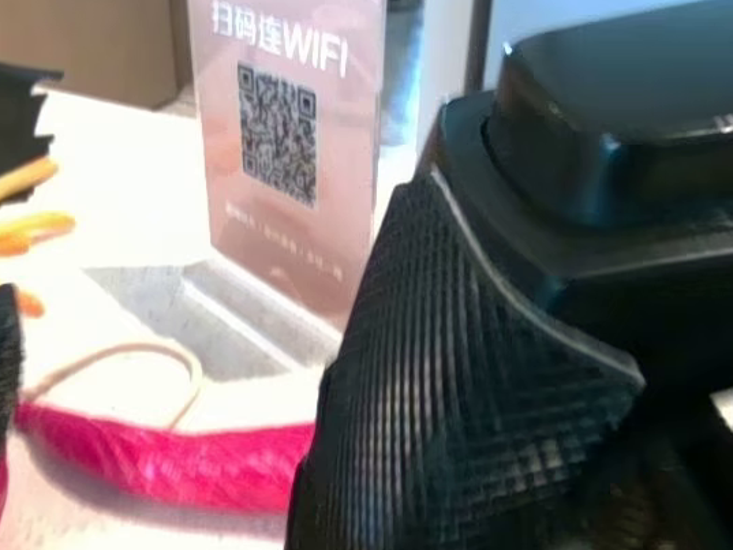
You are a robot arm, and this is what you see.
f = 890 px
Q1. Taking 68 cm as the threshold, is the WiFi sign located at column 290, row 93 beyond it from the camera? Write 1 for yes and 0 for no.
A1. 0

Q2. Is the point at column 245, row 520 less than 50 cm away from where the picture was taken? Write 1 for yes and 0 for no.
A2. 1

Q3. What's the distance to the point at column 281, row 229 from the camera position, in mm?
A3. about 351 mm

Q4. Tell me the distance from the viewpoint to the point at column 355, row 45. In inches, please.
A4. about 11.2 in

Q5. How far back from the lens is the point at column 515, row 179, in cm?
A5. about 7.9 cm

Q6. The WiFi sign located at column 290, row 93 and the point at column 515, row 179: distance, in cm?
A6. about 24.7 cm

